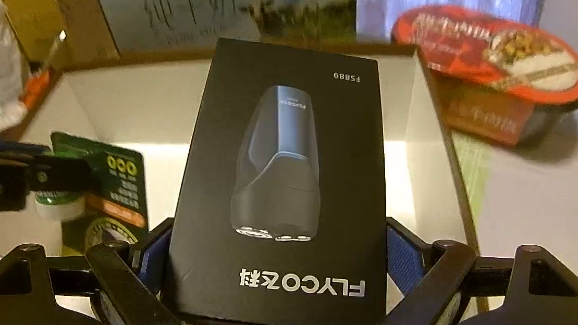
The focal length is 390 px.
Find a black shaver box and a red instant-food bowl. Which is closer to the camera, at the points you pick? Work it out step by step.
Black shaver box: at (279, 241), depth ≈ 11.6 cm
Red instant-food bowl: at (507, 78), depth ≈ 29.9 cm
Depths: 11.6 < 29.9
Closer to the camera: black shaver box
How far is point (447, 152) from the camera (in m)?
0.230
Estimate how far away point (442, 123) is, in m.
0.245
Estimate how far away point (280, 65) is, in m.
0.153
